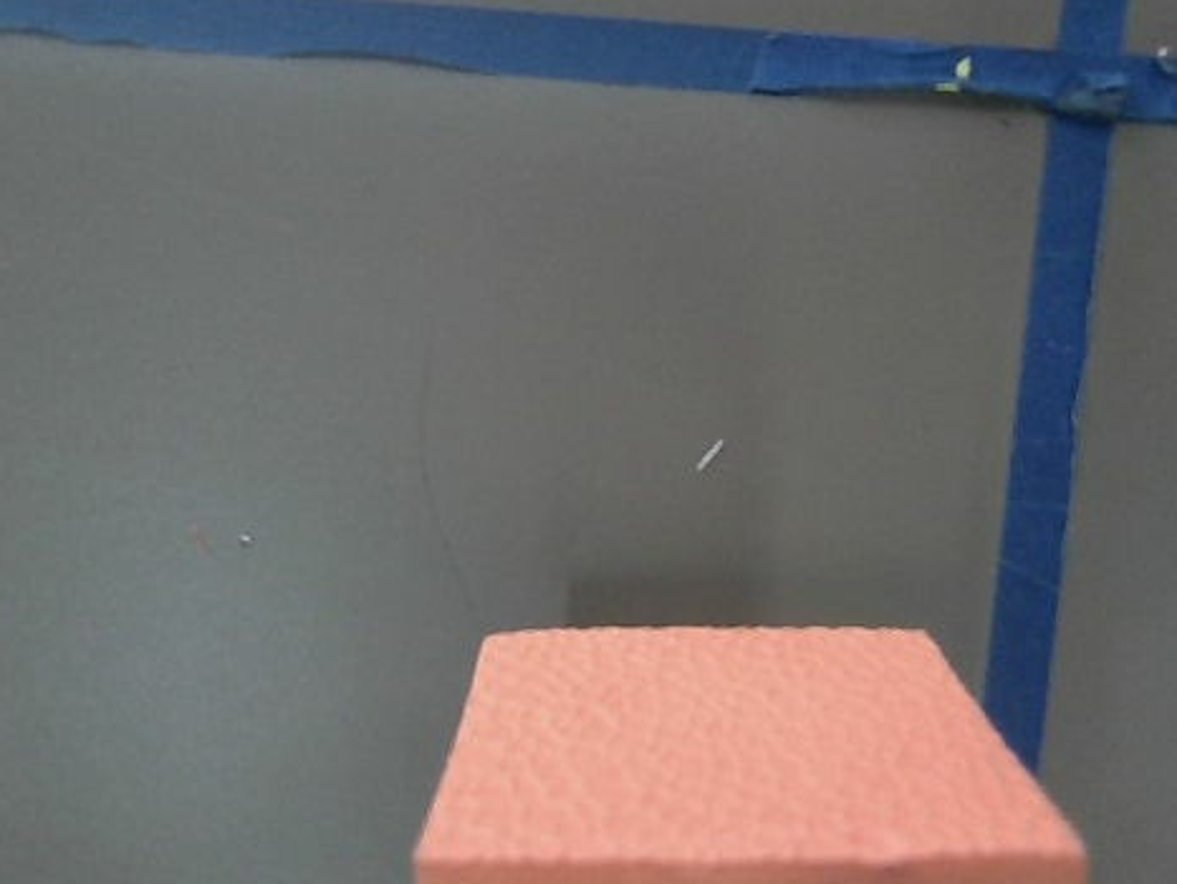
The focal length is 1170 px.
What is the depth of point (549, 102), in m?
0.18
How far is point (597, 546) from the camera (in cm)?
18.2
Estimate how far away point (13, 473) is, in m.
0.18
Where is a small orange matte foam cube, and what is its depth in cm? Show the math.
Location: (713, 844)
Opposite edges: (418, 847), (1082, 847)
Span in the image = 1082 - 418 = 664 px
Physical span ~ 6.7 cm
Distance from the camera = focal length * physical span / span in the image = 1170 * 6.7 / 664 = 11.8 cm
